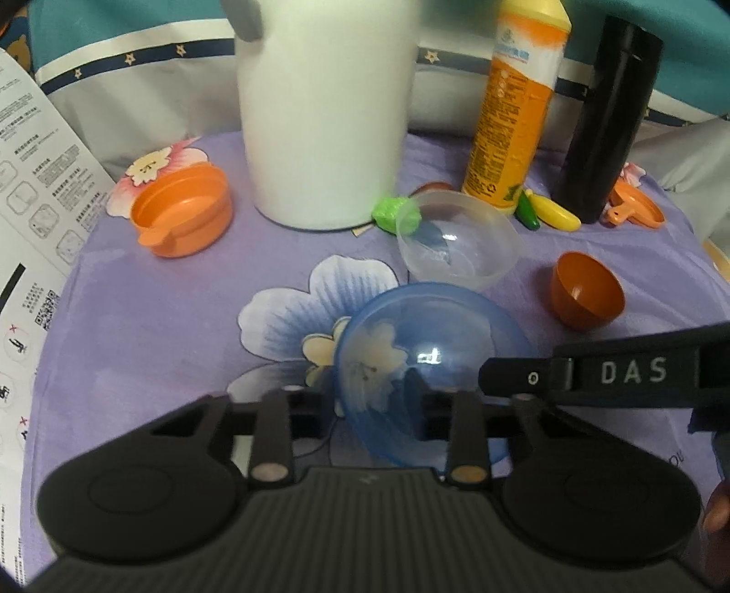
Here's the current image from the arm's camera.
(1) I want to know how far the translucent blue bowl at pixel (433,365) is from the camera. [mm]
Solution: 174 mm
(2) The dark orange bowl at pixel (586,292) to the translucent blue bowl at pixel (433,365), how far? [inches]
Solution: 6.2 in
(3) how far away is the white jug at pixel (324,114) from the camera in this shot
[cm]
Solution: 20.6 cm
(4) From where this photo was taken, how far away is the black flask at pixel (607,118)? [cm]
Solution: 23.3 cm
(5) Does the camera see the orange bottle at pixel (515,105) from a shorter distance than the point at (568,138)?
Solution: yes
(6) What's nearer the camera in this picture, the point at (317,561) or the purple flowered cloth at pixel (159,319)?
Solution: the point at (317,561)
